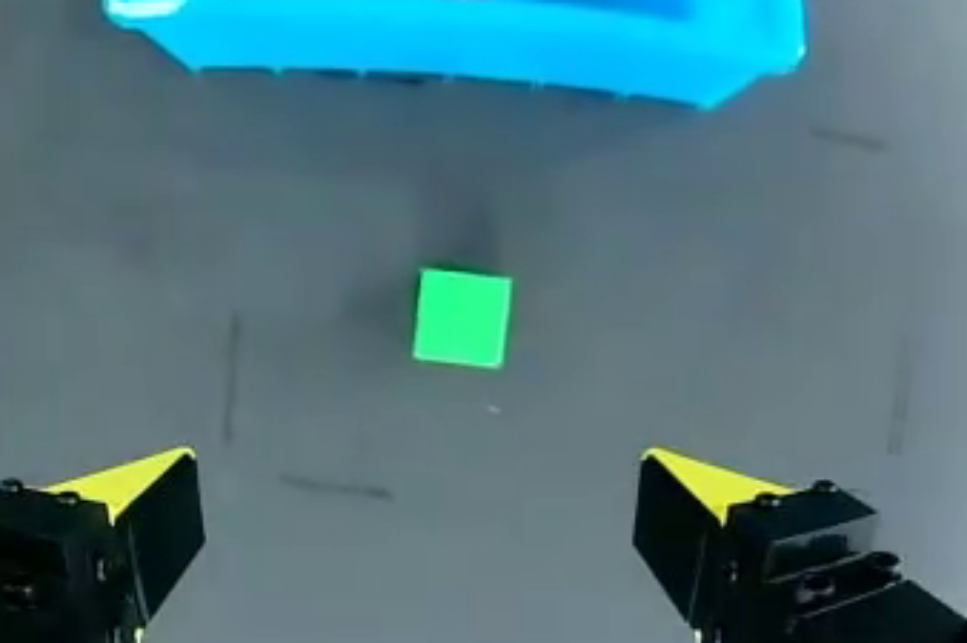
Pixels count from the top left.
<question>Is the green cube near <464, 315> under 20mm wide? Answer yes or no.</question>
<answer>No</answer>
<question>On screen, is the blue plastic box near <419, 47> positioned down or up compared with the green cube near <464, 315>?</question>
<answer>up</answer>
